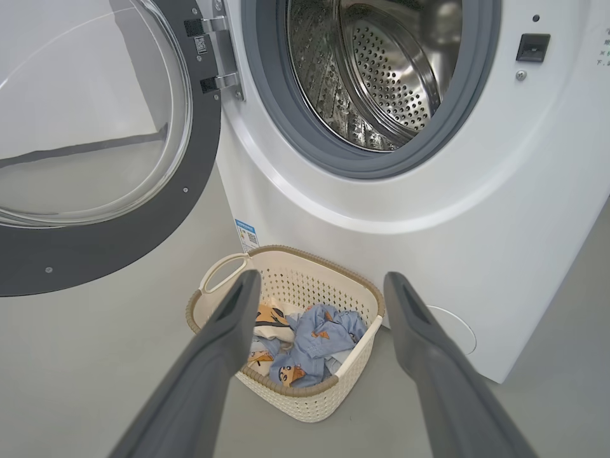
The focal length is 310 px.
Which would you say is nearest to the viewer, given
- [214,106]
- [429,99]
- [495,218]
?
[495,218]

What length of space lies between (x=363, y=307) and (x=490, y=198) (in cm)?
27.1

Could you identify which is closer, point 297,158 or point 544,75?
point 544,75

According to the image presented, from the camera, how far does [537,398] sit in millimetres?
443

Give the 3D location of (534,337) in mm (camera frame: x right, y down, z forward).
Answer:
(391, 185, 518)

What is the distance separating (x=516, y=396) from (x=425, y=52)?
59.2 cm

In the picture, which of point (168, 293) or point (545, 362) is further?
point (168, 293)

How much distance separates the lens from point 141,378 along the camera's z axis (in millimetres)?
536

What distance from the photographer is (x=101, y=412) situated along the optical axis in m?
0.491

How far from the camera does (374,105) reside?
648 millimetres

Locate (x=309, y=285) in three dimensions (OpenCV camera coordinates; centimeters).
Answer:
(0.7, 10.7, 58.8)

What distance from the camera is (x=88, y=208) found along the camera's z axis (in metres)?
0.385

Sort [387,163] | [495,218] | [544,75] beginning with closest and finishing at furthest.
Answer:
[544,75] < [495,218] < [387,163]

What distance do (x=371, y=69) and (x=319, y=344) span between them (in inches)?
21.01

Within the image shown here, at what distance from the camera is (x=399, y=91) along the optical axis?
622mm

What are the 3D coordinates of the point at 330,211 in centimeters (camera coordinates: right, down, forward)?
(4.1, -2.8, 50.2)

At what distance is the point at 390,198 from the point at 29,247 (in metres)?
0.420

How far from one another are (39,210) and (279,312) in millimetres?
373

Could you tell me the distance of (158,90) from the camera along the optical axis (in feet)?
1.360

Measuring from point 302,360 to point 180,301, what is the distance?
33.8 centimetres

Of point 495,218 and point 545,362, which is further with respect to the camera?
point 545,362

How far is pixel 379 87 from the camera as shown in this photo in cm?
63.6

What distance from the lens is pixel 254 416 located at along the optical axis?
18.47 inches
